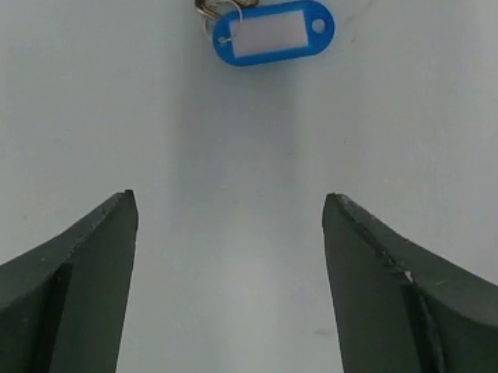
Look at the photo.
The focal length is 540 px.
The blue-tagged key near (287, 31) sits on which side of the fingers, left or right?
right

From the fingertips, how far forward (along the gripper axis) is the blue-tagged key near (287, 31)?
9.3 centimetres

